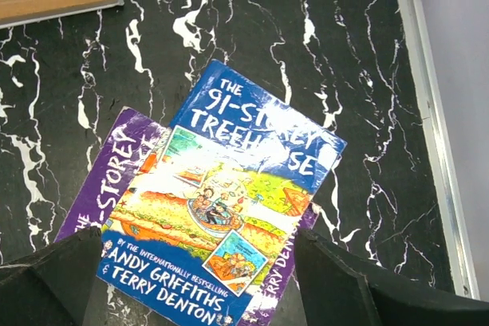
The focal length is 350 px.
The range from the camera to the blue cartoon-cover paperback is 27.6 cm.
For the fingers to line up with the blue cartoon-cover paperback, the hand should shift 0.7 cm right.
